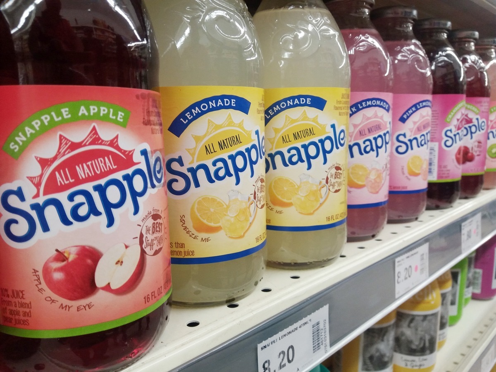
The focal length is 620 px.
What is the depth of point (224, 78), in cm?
38.8
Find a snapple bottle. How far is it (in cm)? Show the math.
Location: (406, 112)
Edges: (402, 6), (411, 219)
Size in pixels = sqrt((411 - 402)**2 + (219 - 6)**2) = 213 px
Real size ~ 19.0 cm
Distance from the camera = focal length * real size / size in pixels = 620 * 19.0 / 213 = 55.3 cm
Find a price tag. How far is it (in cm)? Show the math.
Location: (411, 269)
Edges: (396, 295), (427, 243)
Size in pixels = sqrt((427 - 396)**2 + (295 - 243)**2) = 61 px
Real size ~ 5.1 cm
Distance from the camera = focal length * real size / size in pixels = 620 * 5.1 / 61 = 51.8 cm
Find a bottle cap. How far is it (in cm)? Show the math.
Location: (394, 12)
Edges: (370, 13), (416, 12)
Size in pixels = sqrt((416 - 370)**2 + (13 - 12)**2) = 46 px
Real size ~ 4.1 cm
Distance from the camera = focal length * real size / size in pixels = 620 * 4.1 / 46 = 55.3 cm
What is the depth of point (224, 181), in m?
0.384
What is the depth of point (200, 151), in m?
0.379
